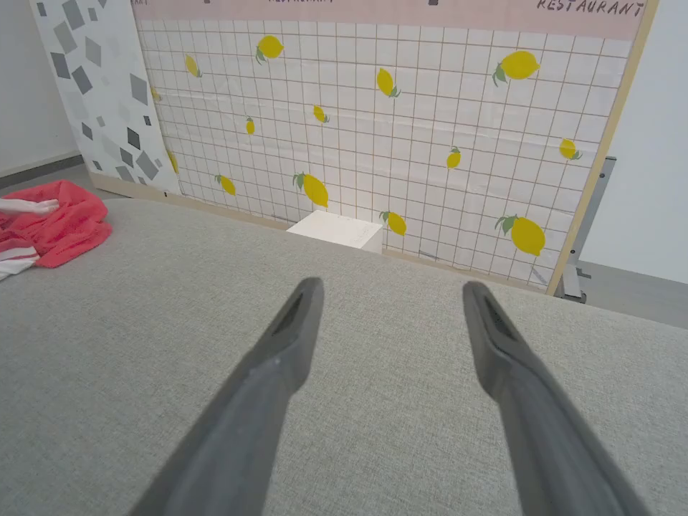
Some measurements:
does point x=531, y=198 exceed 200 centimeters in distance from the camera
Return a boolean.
false
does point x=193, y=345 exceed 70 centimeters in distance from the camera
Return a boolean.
false
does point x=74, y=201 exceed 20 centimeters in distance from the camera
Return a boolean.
true
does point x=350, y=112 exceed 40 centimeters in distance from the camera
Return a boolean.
true
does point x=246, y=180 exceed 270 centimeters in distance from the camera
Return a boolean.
false
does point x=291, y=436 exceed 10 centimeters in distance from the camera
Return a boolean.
true
